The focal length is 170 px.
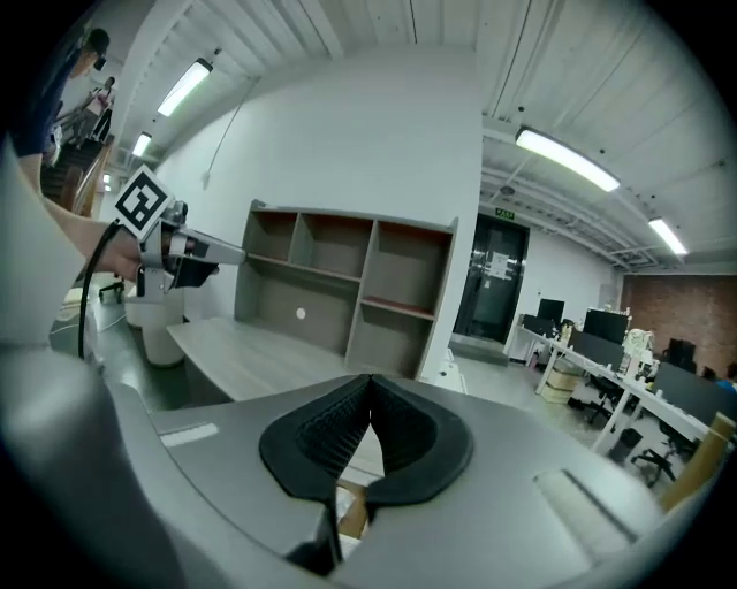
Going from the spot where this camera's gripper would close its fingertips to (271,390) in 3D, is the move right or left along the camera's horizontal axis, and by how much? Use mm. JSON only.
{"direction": "left", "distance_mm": 263}

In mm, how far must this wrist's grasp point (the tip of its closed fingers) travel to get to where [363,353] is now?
630

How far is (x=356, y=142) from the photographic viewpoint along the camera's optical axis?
0.671m

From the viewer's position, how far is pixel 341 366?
2.019 ft

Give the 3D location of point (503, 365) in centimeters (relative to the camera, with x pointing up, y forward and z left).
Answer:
(-146.3, 275.3, -259.2)

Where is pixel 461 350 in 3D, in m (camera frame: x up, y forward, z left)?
(-1.131, 2.974, -1.702)

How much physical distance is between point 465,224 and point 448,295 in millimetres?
277

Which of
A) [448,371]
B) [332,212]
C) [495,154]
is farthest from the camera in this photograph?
[495,154]

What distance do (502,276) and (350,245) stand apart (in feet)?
11.481

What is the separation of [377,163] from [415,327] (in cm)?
70.7

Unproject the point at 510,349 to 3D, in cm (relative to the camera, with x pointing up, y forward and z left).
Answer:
(-117.6, 283.2, -279.6)

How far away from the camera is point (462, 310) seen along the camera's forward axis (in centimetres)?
318.9

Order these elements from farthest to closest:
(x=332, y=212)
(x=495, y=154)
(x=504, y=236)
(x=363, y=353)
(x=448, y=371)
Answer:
(x=504, y=236)
(x=495, y=154)
(x=448, y=371)
(x=363, y=353)
(x=332, y=212)

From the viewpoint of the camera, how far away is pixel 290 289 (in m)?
0.771

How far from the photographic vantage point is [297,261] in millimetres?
662

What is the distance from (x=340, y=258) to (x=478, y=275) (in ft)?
10.660

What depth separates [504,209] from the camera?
2.449 metres

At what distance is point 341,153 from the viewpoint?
2.267ft

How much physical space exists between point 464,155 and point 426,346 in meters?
0.781

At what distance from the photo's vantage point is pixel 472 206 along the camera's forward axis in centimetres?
57.8

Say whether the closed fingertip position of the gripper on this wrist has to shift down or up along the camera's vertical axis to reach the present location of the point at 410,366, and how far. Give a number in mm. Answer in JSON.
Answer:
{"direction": "down", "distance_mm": 251}

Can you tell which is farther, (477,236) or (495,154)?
(477,236)

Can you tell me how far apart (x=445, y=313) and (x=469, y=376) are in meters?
2.314

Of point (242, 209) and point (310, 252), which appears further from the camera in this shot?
point (242, 209)

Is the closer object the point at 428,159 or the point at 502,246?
the point at 428,159

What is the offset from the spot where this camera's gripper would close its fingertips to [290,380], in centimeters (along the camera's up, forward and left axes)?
(-21.7, 35.5, 23.5)

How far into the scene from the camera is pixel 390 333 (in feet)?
2.204
